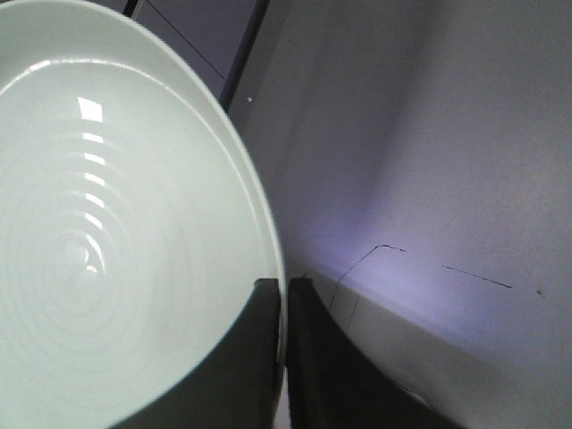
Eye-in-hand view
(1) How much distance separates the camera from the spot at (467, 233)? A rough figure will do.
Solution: 92 centimetres
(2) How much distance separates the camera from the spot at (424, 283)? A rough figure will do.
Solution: 96 centimetres
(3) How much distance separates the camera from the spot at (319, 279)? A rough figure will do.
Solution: 161 centimetres
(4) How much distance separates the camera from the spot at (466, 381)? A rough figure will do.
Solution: 94 centimetres
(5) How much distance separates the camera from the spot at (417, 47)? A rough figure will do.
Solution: 112 centimetres
